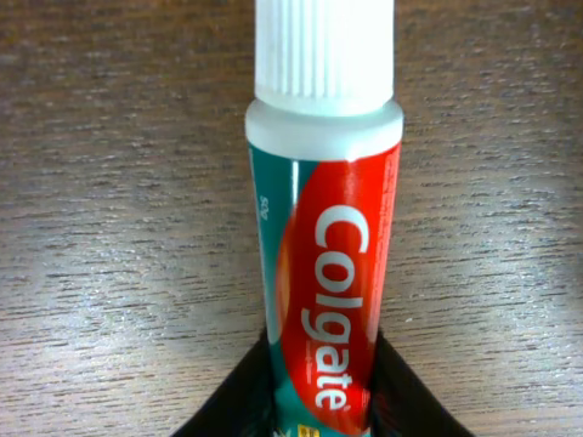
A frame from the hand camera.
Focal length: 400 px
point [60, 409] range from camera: 112 millimetres
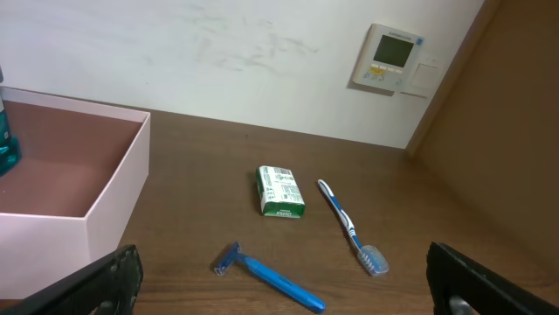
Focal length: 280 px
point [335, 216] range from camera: 424 millimetres
